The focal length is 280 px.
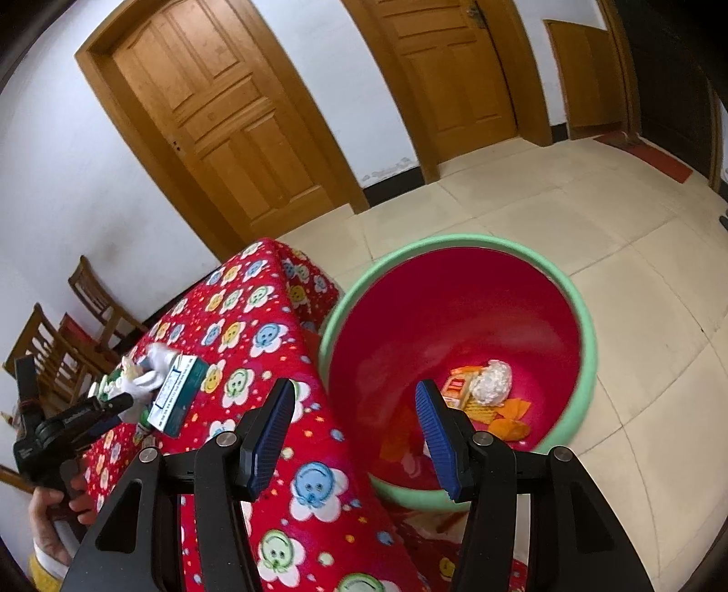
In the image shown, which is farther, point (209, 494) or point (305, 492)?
point (305, 492)

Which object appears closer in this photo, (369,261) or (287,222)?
(369,261)

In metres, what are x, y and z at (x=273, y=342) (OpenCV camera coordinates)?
(-0.074, 0.027, 0.237)

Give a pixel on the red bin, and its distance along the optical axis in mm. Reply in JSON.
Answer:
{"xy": [586, 346], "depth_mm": 134}

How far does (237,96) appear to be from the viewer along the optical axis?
3.635 feet

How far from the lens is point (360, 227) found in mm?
1429

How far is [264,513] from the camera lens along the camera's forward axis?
0.136 meters

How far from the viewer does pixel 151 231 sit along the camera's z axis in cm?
136.3

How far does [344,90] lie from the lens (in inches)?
41.04

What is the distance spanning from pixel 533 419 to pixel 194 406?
411mm

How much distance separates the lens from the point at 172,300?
5.764 ft

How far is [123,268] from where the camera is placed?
1469 millimetres

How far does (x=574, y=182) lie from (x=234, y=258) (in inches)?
59.85

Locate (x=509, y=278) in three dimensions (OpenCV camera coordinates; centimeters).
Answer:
(15.0, -3.2, 24.8)

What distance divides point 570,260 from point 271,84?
5.351 feet

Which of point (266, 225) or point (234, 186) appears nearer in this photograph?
point (234, 186)

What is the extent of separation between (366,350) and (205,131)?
65.66 inches

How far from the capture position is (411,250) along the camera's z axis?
281 mm
